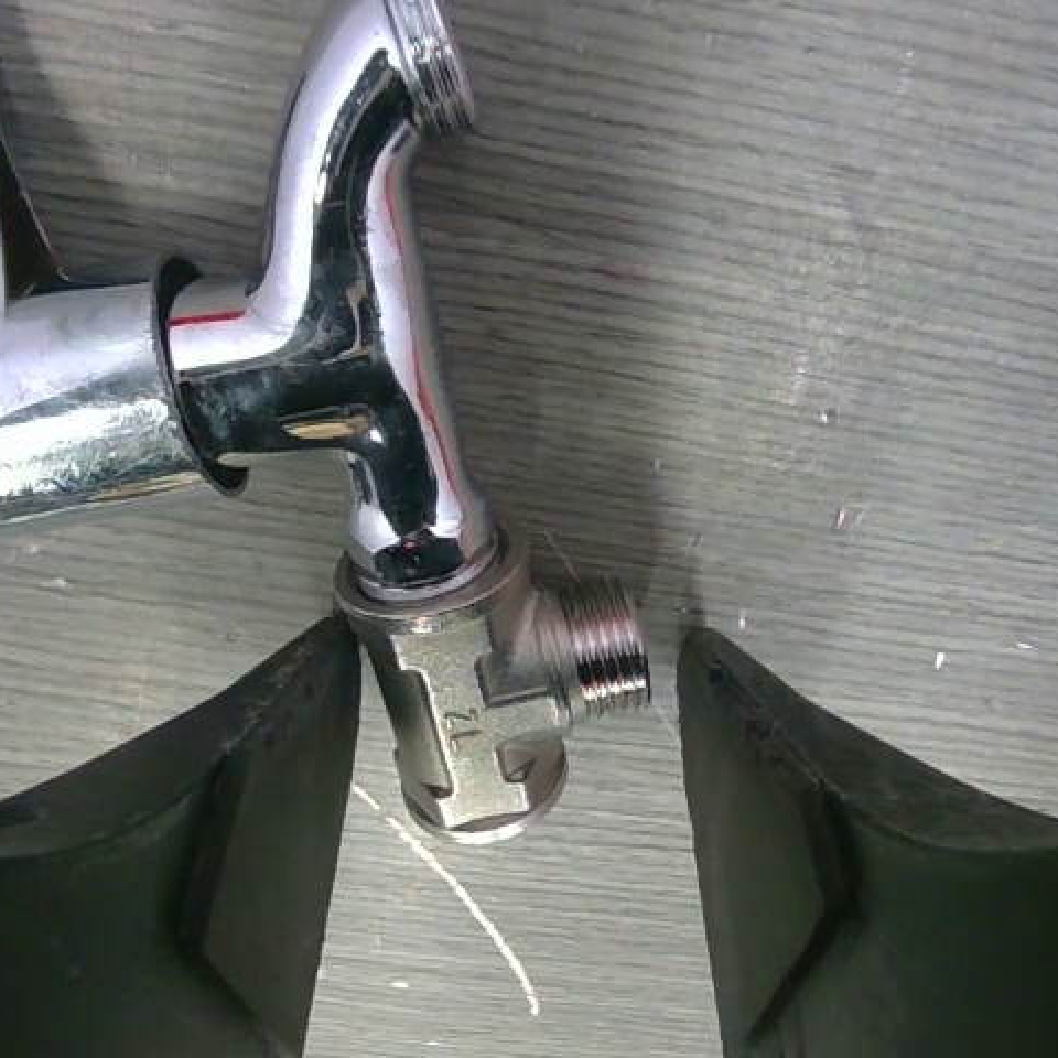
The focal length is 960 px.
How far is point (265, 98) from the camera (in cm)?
10.8
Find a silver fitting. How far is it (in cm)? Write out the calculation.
Location: (510, 660)
Opposite edges: (389, 711), (638, 628)
Span in pixels = √((638 - 389)² + (711 - 628)²) = 262 px
Actual span ≈ 3.5 cm
Distance from the camera = focal length · actual span / span in pixels = 960 · 3.5 / 262 = 12.8 cm
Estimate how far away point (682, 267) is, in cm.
11.9
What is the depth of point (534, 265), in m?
0.12
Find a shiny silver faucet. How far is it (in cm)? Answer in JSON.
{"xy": [102, 391], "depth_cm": 10.1}
